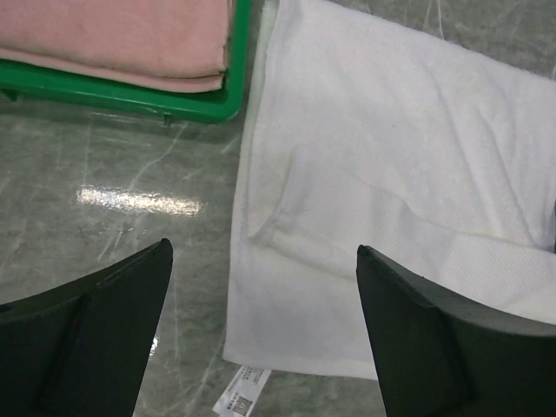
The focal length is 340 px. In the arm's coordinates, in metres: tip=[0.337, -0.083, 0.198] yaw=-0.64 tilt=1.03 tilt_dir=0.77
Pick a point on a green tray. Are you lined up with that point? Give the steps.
Green tray: pixel (28, 80)
Going straight down, the gripper lands at: (221, 252)
Offset right in the image ≈ -0.151 m
Offset up in the image ≈ 0.122 m
Image right, in the arm's axes = (cos(yaw), sin(yaw)) = (cos(-0.64), sin(-0.64)) = (0.802, -0.597)
Image up, in the arm's axes = (-sin(yaw), cos(yaw)) = (0.597, 0.802)
Move = offset right × image right + offset up × image up = -0.151 × (0.802, -0.597) + 0.122 × (0.597, 0.802) = (-0.048, 0.188) m
Goal = tip + move = (0.337, -0.083) + (-0.048, 0.188) = (0.289, 0.105) m
Length of the move = √((-0.048)² + 0.188²) = 0.194 m
Lined up (within 0.02 m)? 0.194 ≥ 0.02, so no
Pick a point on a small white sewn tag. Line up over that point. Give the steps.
Small white sewn tag: pixel (236, 403)
Going straight down, the gripper lands at: (221, 252)
Offset right in the image ≈ 0.019 m
Offset up in the image ≈ -0.141 m
Image right, in the arm's axes = (cos(yaw), sin(yaw)) = (cos(-0.64), sin(-0.64)) = (0.802, -0.597)
Image up, in the arm's axes = (-sin(yaw), cos(yaw)) = (0.597, 0.802)
Move = offset right × image right + offset up × image up = 0.019 × (0.802, -0.597) + (-0.141) × (0.597, 0.802) = (-0.069, -0.124) m
Goal = tip + move = (0.337, -0.083) + (-0.069, -0.124) = (0.268, -0.207) m
Length of the move = √((-0.069)² + (-0.124)²) = 0.142 m
Lined up to begin with (within 0.02 m)? 0.142 ≥ 0.02, so no
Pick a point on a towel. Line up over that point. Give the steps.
Towel: pixel (433, 123)
Going straight down, the gripper lands at: (221, 252)
Offset right in the image ≈ 0.234 m
Offset up in the image ≈ 0.151 m
Image right, in the arm's axes = (cos(yaw), sin(yaw)) = (cos(-0.64), sin(-0.64)) = (0.802, -0.597)
Image up, in the arm's axes = (-sin(yaw), cos(yaw)) = (0.597, 0.802)
Move = offset right × image right + offset up × image up = 0.234 × (0.802, -0.597) + 0.151 × (0.597, 0.802) = (0.278, -0.019) m
Goal = tip + move = (0.337, -0.083) + (0.278, -0.019) = (0.615, -0.102) m
Length of the move = √(0.278² + (-0.019)²) = 0.279 m
Lined up to begin with (within 0.02 m)? 0.279 ≥ 0.02, so no
